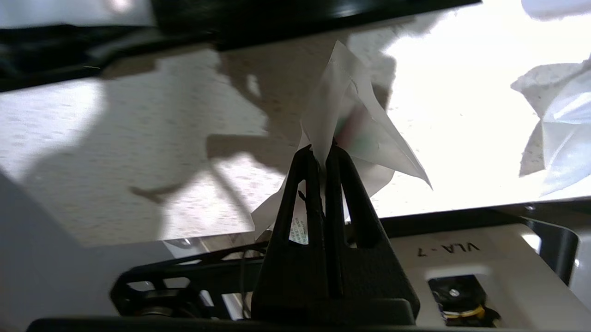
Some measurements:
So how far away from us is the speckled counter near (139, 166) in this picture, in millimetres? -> 202 millimetres
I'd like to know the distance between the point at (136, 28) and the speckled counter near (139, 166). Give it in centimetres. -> 9.2 centimetres
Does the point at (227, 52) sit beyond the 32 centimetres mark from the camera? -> No
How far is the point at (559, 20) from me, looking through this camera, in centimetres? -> 14.1 centimetres
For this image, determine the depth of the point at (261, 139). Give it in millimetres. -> 186 millimetres
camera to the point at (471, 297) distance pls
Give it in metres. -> 0.369 metres
